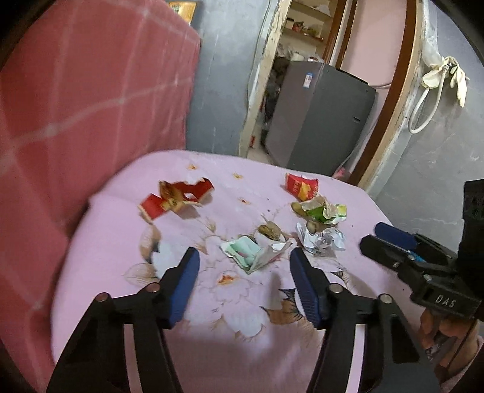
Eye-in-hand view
The red-yellow packet @ column 301, row 186 is not as close as the torn red wrapper @ column 178, row 193 to which side edge of the photo, right or left?
(A) right
(B) left
(B)

Suppose someone rolled the torn red wrapper @ column 178, row 193 directly at the crumpled green wrapper @ column 325, row 212. Would it head toward the right or left of the photo?
(A) right
(B) left
(A)

